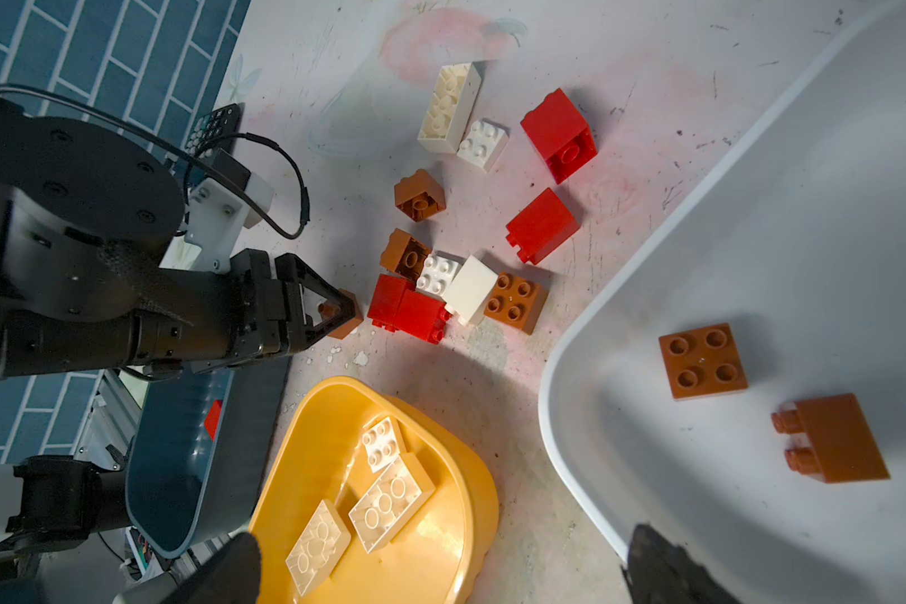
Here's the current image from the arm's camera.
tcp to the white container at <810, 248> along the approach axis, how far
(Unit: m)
0.13 m.
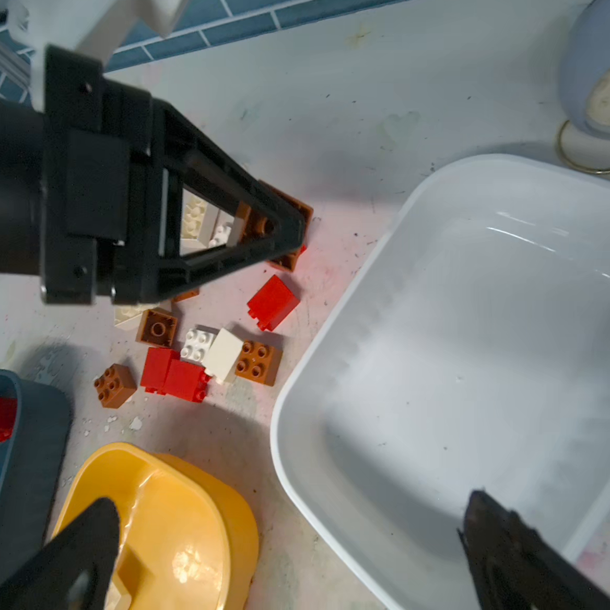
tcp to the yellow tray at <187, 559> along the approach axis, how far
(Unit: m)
0.12 m.
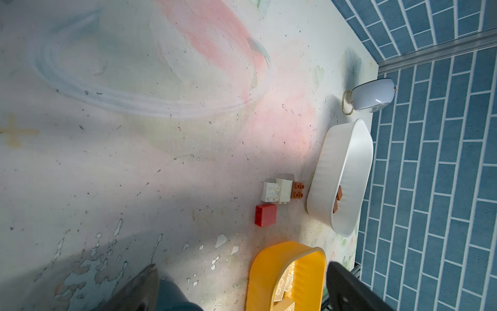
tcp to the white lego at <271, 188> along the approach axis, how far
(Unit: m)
0.20 m.
